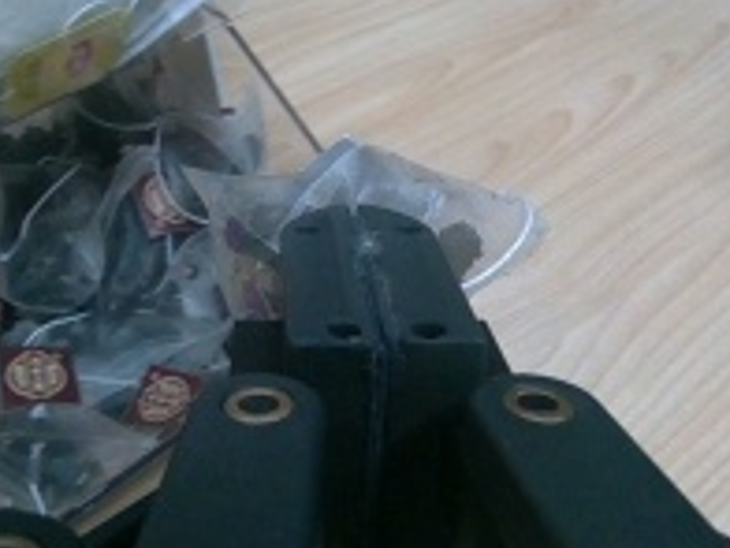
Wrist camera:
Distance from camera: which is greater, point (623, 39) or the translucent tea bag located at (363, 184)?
point (623, 39)
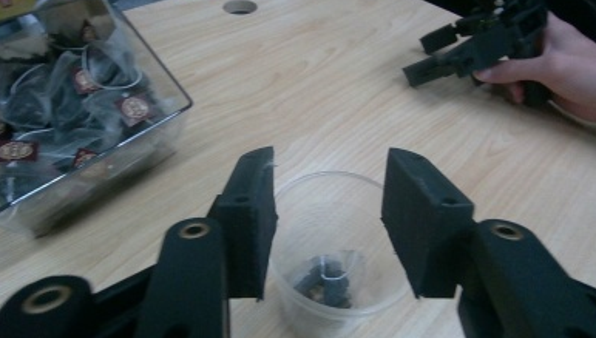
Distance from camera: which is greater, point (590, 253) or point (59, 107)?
point (590, 253)
